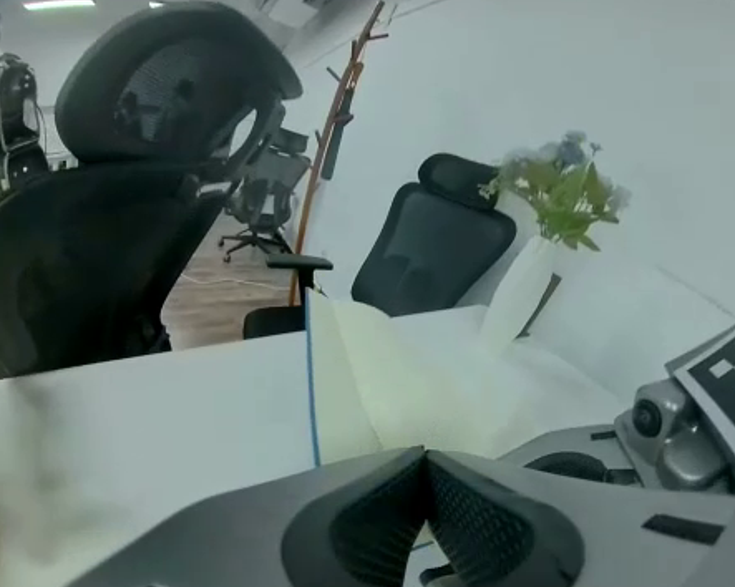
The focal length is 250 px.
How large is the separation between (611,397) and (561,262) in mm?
411

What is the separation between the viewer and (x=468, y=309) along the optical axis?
532mm

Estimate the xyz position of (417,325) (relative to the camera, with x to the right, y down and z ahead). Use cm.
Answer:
(8.0, 5.3, 39.8)

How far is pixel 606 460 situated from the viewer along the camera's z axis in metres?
0.065

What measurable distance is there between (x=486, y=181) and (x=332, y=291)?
4.200ft

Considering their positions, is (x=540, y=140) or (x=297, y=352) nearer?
(x=297, y=352)

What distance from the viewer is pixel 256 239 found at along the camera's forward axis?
92.66 inches

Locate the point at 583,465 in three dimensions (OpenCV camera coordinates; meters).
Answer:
(0.101, 0.084, 0.074)

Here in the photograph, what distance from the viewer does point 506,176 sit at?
0.335 m

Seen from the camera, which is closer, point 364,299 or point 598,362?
point 598,362

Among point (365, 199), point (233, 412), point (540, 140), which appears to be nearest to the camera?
point (233, 412)

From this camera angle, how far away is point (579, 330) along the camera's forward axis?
0.532 meters

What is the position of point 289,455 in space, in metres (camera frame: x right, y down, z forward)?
(-0.065, 0.121, 0.170)

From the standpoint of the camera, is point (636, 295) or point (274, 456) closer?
point (274, 456)

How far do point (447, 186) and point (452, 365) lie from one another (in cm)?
70.3

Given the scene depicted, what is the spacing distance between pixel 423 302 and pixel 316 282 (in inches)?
52.97

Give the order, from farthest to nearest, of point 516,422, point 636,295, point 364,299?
point 364,299 > point 636,295 > point 516,422

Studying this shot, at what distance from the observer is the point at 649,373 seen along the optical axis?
360 millimetres

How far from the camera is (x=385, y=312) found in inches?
36.09

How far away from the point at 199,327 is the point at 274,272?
0.921m

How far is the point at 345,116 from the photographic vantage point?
37.22 inches

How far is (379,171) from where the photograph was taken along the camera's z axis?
4.353 ft
